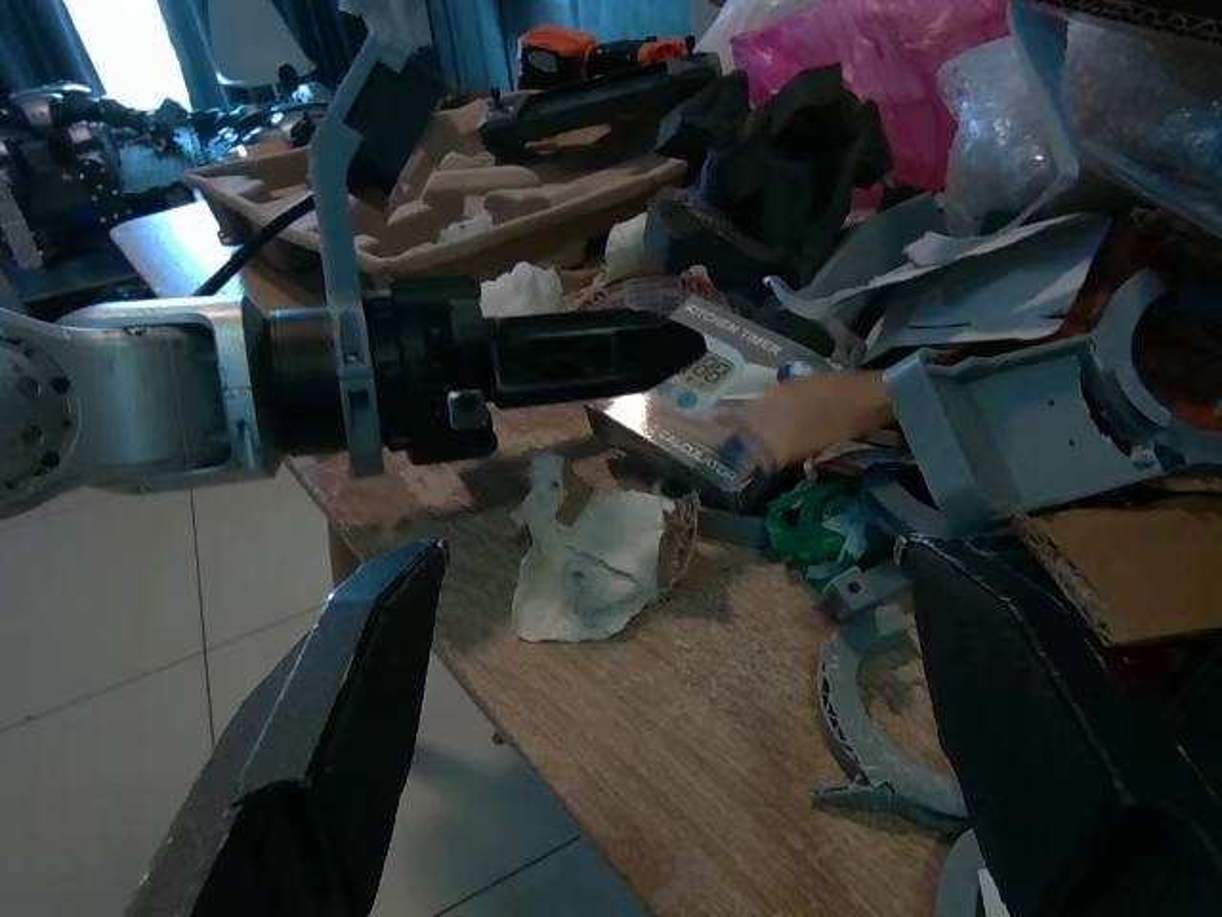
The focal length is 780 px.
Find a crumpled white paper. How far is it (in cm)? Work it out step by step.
Pixel: (594, 554)
Endpoints: (530, 544), (676, 584)
Apparent span = √((676 - 530)² + (584 - 544)²) = 151 px
True span ≈ 5.2 cm
Depth = focal length · true span / apparent span = 780 · 5.2 / 151 = 26.9 cm
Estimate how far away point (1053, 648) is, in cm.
7.7
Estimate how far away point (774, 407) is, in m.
0.261
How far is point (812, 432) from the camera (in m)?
0.249
